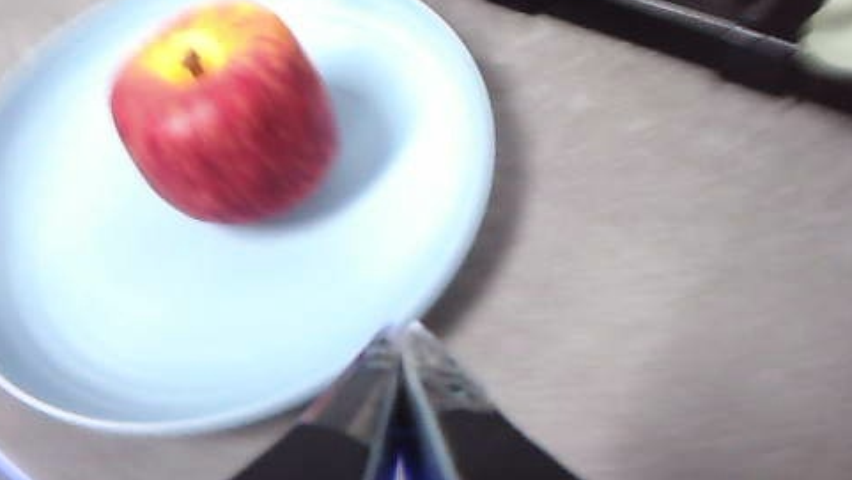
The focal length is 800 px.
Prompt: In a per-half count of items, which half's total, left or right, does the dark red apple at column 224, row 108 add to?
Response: Left.

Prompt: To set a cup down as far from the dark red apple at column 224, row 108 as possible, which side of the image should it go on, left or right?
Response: Right.

